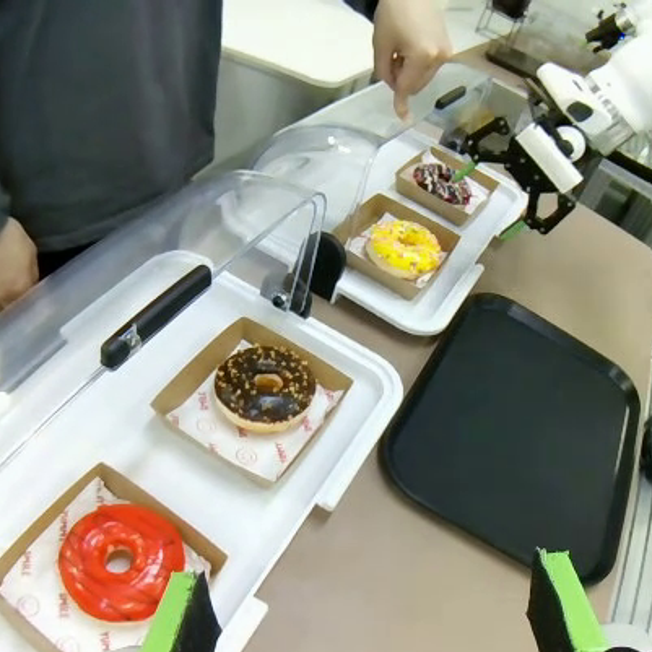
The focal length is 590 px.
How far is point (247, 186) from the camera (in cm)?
46.2
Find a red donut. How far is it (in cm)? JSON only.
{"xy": [116, 597], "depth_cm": 37.9}
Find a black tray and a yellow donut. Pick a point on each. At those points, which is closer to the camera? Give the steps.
Black tray: pixel (509, 439), depth: about 60.7 cm
Yellow donut: pixel (405, 251), depth: about 69.9 cm
Depths: 60.7 < 69.9
Answer: black tray
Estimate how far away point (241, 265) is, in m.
0.643
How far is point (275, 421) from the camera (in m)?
0.510
